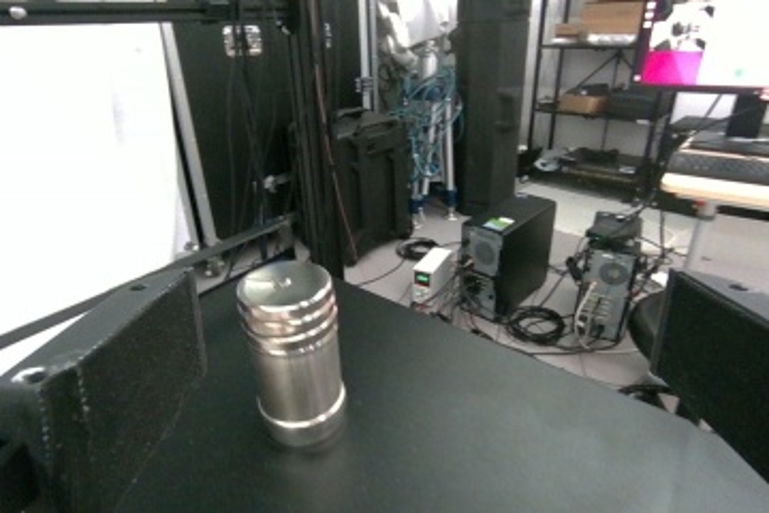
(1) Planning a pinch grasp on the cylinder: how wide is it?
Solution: Approx. 3.6 cm.
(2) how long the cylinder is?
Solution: Approx. 9.1 cm.
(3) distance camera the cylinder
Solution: Approx. 19.1 cm.
